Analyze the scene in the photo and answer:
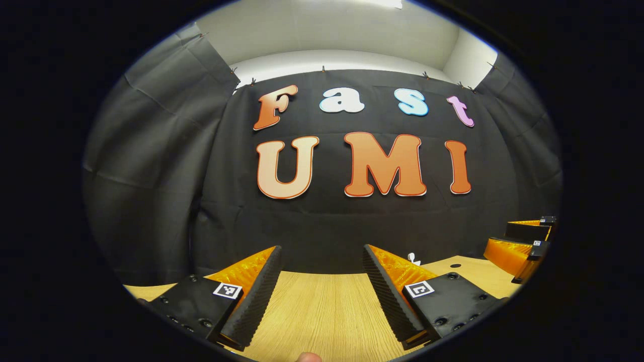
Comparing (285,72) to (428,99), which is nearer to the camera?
(428,99)

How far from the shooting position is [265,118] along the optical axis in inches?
35.71

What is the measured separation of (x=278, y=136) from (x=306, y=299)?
2.964ft

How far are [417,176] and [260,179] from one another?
32.43 inches

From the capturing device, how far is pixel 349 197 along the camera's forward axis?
0.75m

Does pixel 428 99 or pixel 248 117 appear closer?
pixel 428 99

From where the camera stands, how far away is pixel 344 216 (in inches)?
29.08

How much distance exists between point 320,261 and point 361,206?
0.37 meters

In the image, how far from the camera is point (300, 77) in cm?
95.0

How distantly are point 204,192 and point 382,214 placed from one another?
3.529 ft

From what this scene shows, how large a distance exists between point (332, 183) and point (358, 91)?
71.0 centimetres

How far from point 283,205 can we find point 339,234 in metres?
0.32

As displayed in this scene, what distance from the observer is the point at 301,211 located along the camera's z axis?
76.9cm

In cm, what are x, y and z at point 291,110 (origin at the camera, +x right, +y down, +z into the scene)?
(-18.0, -52.2, 89.0)

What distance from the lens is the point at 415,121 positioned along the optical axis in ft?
2.43

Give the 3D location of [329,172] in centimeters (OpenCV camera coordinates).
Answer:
(4.8, -6.6, 78.7)

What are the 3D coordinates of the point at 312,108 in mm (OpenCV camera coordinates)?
(-48, -523, 873)

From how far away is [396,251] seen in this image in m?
0.67

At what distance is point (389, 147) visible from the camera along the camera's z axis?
2.523 feet

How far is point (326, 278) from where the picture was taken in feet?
2.02
